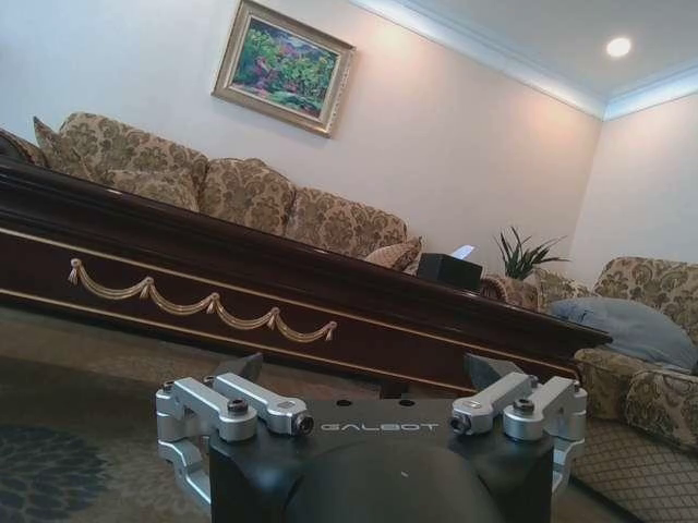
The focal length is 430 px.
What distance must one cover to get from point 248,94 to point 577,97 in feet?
8.634

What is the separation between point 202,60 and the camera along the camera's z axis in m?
2.659

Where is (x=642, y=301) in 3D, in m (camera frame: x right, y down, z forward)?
(1.353, 0.162, 1.919)

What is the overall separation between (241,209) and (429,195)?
1396mm

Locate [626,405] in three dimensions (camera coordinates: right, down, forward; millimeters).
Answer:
(826, 411, 1240)

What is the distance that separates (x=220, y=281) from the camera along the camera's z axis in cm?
74.0

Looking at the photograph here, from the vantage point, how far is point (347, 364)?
807 mm

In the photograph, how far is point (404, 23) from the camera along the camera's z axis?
118.75 inches

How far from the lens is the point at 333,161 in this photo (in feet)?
9.591

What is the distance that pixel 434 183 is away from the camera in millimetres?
3138

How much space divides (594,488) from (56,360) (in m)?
1.694

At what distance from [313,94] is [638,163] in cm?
243.6

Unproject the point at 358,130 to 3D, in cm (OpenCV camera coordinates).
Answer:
(9.9, -93.9, 296.3)

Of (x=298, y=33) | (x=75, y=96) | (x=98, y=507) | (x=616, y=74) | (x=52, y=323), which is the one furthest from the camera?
(x=616, y=74)

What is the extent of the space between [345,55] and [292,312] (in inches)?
102.32

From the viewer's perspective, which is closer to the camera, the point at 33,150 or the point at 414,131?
the point at 33,150

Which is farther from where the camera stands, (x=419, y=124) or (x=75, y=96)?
(x=419, y=124)

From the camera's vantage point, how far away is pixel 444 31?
10.174 ft

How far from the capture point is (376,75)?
2981mm

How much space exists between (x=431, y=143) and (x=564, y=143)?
1.202 meters

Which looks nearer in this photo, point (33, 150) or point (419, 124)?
point (33, 150)

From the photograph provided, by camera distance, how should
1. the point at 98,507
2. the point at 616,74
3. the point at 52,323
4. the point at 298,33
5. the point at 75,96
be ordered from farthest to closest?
the point at 616,74
the point at 298,33
the point at 75,96
the point at 52,323
the point at 98,507

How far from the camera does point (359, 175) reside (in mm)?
2980
